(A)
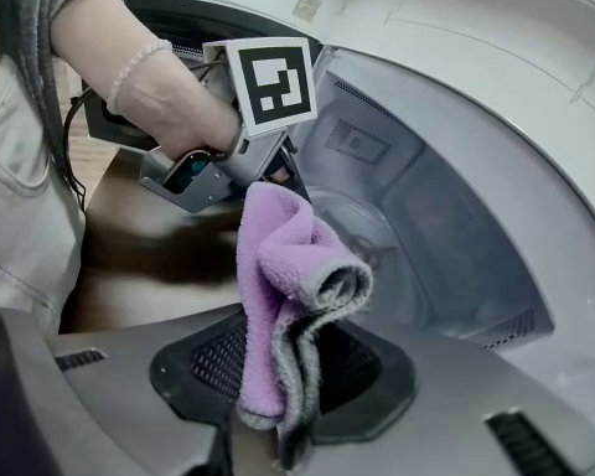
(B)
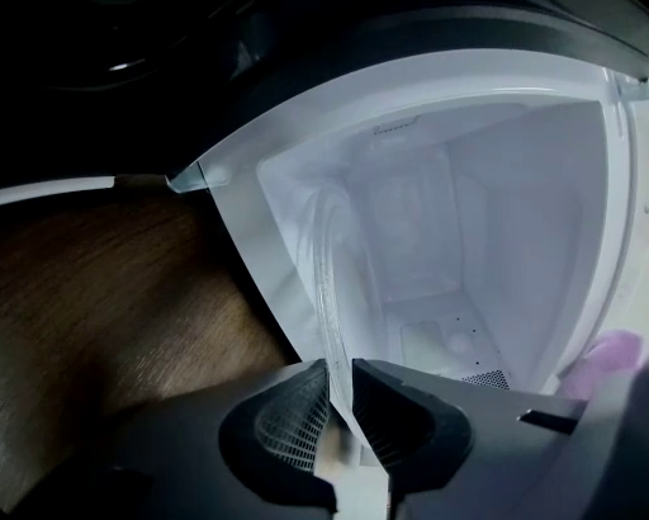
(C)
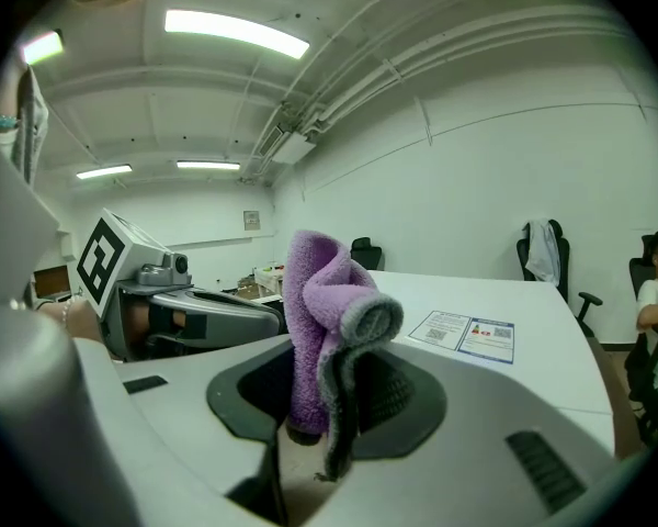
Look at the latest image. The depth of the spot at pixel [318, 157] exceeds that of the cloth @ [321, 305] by 2740 mm.
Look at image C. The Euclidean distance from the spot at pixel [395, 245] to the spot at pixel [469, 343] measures 1989 mm.
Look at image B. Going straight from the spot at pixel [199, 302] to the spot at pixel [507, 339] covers 338 mm.
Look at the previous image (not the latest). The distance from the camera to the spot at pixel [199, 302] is 91 mm.
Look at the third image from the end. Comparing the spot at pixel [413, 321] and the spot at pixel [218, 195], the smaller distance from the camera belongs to the spot at pixel [218, 195].
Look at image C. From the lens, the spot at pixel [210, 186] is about 3606 mm away.
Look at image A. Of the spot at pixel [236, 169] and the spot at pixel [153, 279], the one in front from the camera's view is the spot at pixel [236, 169].
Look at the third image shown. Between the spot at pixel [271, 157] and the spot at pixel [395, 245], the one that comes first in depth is the spot at pixel [395, 245].
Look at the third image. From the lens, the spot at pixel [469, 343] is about 109 mm away.
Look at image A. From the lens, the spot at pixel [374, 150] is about 324 mm away.
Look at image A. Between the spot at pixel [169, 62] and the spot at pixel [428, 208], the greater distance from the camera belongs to the spot at pixel [428, 208].
